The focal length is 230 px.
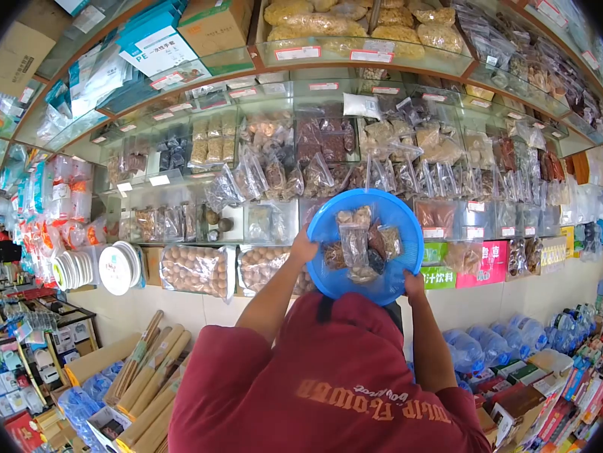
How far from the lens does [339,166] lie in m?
0.704

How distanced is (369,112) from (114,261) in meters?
1.212

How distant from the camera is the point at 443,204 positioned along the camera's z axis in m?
0.752

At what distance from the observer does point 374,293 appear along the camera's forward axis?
0.690m

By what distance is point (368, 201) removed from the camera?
28.06 inches

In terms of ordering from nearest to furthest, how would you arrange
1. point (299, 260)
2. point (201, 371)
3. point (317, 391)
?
point (317, 391) → point (201, 371) → point (299, 260)

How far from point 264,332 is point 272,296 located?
0.080m

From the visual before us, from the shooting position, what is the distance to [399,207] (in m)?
0.668

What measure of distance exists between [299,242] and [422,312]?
385 mm

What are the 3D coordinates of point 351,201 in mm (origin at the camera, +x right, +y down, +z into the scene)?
(159, -78, 717)

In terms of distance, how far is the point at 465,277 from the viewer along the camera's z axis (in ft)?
2.510

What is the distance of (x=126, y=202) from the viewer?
0.901 metres

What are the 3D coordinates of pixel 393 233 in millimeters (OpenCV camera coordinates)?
(290, 22, 691)

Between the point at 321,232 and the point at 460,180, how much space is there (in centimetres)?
50.8

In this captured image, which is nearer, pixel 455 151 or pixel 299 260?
pixel 299 260

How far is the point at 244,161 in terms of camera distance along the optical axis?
2.248 feet

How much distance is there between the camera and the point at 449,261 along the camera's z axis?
30.17 inches

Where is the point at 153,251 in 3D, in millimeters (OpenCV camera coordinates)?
(-724, 119, 960)

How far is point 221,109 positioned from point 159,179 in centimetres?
35.2

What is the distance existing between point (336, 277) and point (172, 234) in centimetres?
73.0

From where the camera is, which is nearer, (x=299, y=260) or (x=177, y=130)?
(x=299, y=260)

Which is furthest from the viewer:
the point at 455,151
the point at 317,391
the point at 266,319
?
the point at 455,151
